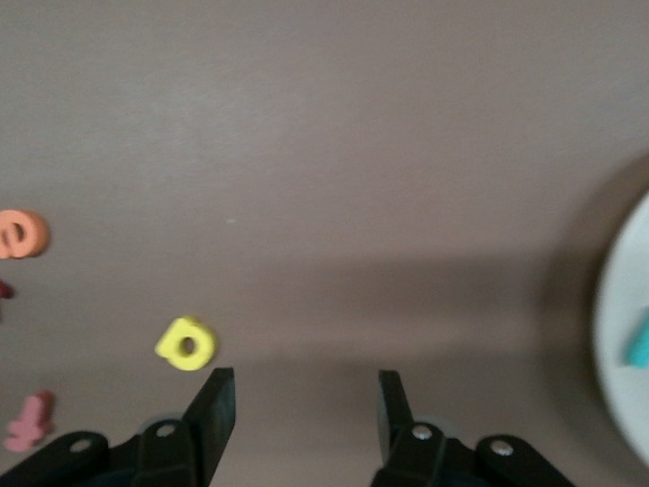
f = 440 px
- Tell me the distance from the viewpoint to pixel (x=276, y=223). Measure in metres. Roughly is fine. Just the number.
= 0.23
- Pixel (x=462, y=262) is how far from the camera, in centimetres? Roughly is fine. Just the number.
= 22
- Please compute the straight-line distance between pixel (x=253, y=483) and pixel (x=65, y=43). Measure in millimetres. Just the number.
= 256
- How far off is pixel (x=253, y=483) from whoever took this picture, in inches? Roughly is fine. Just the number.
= 10
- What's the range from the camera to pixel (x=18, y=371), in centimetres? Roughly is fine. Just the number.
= 24
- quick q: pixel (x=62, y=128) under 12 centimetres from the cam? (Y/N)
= N
